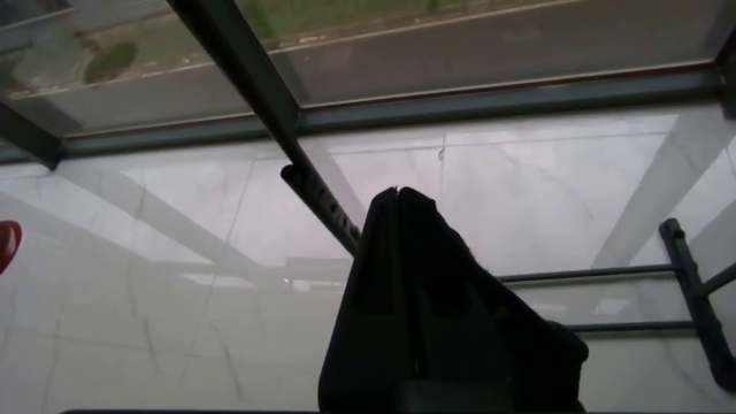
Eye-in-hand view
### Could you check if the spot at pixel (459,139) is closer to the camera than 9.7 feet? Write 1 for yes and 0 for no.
1

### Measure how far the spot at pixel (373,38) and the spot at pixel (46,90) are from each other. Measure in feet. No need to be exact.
about 5 feet

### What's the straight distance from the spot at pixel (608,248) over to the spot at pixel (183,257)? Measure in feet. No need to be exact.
about 5 feet

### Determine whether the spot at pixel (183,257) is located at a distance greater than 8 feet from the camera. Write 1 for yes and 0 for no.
0

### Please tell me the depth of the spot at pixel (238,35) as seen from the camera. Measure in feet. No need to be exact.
about 4 feet

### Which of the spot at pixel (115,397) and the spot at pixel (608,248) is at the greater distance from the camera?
the spot at pixel (115,397)

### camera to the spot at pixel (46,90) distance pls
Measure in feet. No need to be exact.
about 5 feet

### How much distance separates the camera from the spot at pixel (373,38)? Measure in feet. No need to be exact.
about 4 feet

